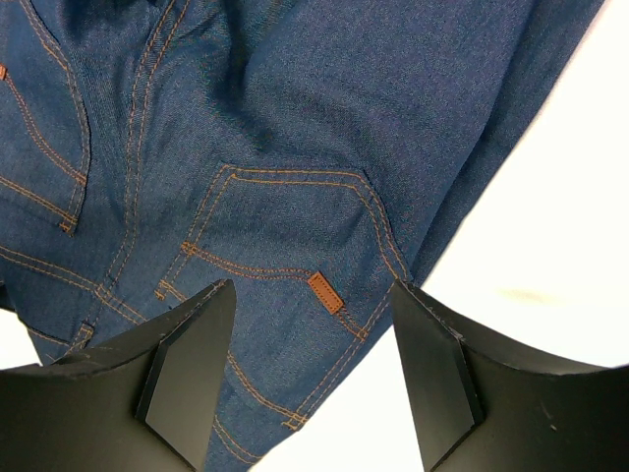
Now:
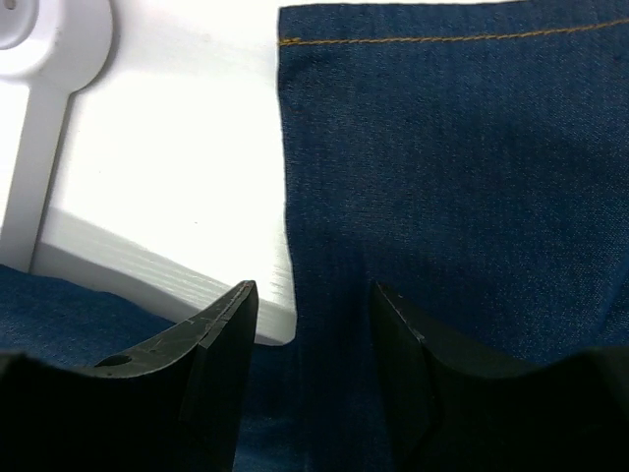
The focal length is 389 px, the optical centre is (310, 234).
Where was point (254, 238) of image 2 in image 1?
out of view
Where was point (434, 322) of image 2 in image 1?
on the gripper
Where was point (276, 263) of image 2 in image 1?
out of view
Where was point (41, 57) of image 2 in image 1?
out of view
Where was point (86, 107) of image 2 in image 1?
out of view
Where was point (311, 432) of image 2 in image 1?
out of view
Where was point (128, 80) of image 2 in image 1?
out of view
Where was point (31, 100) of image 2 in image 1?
out of view
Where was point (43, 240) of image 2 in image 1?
out of view
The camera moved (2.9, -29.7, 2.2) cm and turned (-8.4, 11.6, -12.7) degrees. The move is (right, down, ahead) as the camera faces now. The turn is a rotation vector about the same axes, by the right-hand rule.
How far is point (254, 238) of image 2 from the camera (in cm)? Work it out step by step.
Same point in image 1: out of view, so can't triangulate
Depth by eye ≈ 18.1 cm
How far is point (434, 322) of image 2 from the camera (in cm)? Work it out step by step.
Same point in image 1: it moves with the camera, so can't triangulate
Depth by eye ≈ 9.8 cm
